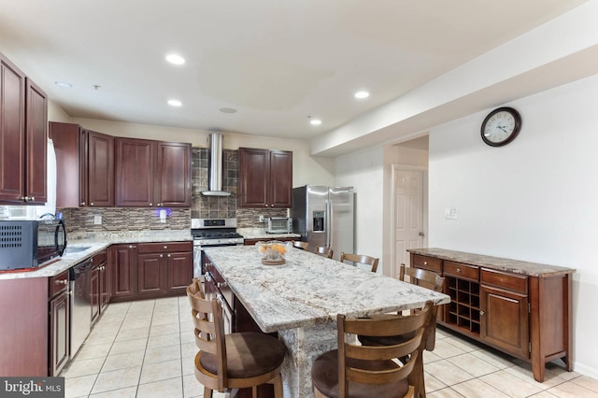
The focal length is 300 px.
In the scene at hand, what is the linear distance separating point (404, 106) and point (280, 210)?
3112 millimetres

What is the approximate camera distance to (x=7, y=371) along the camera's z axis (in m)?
2.10

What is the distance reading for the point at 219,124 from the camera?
4.94m

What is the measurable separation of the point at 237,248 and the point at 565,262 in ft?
10.2

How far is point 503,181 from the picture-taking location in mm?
3086

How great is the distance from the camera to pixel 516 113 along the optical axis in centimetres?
294

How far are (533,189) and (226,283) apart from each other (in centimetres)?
293

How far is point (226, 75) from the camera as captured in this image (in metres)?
3.08

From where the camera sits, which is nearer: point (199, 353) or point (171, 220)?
point (199, 353)

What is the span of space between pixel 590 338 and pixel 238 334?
287 centimetres

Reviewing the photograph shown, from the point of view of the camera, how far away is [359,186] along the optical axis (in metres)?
5.54

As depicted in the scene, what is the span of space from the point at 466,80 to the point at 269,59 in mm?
1872

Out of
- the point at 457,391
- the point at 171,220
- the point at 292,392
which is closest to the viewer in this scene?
the point at 292,392

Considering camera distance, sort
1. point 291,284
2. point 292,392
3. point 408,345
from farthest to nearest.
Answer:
point 291,284 > point 292,392 > point 408,345

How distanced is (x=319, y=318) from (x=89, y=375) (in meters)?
2.33

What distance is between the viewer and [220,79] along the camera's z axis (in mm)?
3193

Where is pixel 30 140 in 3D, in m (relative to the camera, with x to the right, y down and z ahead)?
(-2.14, -0.47, 2.35)

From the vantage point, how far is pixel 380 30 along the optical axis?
228 centimetres

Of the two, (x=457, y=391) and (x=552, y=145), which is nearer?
(x=457, y=391)

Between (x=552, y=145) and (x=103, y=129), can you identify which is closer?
(x=552, y=145)

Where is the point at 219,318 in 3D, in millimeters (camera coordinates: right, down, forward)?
(-355, 529, 1312)

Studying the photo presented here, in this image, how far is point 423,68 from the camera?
2.89 m

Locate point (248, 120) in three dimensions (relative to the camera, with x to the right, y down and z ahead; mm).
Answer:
(-817, -1251, 4738)
